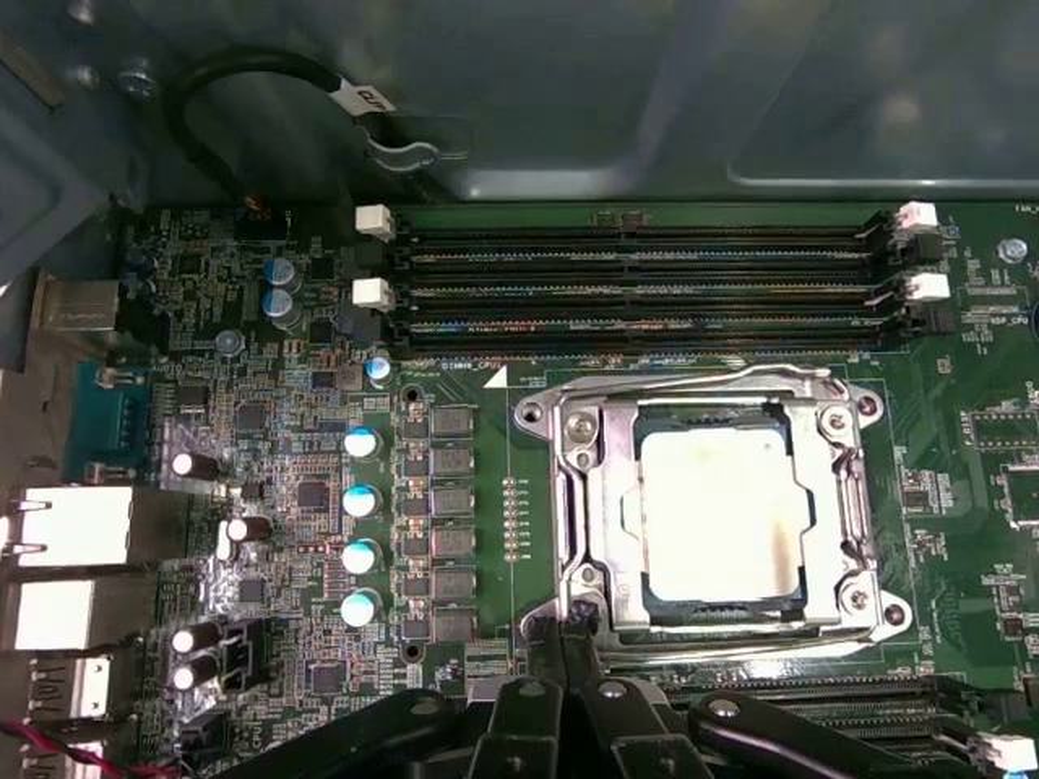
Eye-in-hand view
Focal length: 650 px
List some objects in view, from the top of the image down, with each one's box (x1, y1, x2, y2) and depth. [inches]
- black cable: [162, 47, 341, 209], 5.0 in
- green motherboard: [123, 203, 1039, 768], 6.7 in
- black RAM slot: [404, 226, 872, 253], 7.4 in
- cylindrical capacitor: [265, 256, 302, 294], 6.9 in
- black RAM slot: [406, 263, 890, 289], 7.1 in
- cylindrical capacitor: [263, 289, 302, 333], 6.8 in
- black RAM slot: [399, 326, 888, 357], 7.1 in
- cylindrical capacitor: [364, 354, 396, 390], 6.7 in
- cylindrical capacitor: [344, 427, 382, 459], 6.5 in
- cylindrical capacitor: [170, 453, 221, 482], 6.3 in
- cylindrical capacitor: [343, 485, 382, 518], 6.4 in
- cylindrical capacitor: [226, 514, 273, 542], 6.3 in
- cylindrical capacitor: [341, 539, 380, 575], 6.3 in
- cylindrical capacitor: [341, 589, 380, 628], 6.2 in
- cylindrical capacitor: [170, 622, 222, 654], 6.1 in
- cylindrical capacitor: [172, 654, 219, 691], 5.9 in
- black RAM slot: [667, 677, 940, 703], 6.5 in
- red wire: [0, 721, 179, 779], 4.7 in

